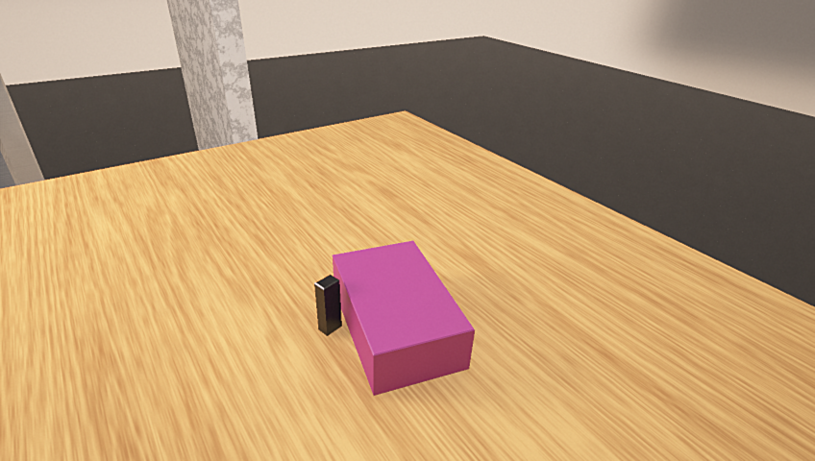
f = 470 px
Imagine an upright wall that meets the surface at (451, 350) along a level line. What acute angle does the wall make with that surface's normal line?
Approx. 90 degrees
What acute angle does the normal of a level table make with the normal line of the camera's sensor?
Approx. 58 degrees
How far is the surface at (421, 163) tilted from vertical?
Approx. 90 degrees
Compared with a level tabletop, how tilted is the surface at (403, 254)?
Approx. 0 degrees
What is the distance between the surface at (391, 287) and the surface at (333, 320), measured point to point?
Approx. 5.6cm
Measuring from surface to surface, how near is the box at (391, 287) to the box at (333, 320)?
Approx. 0.4cm
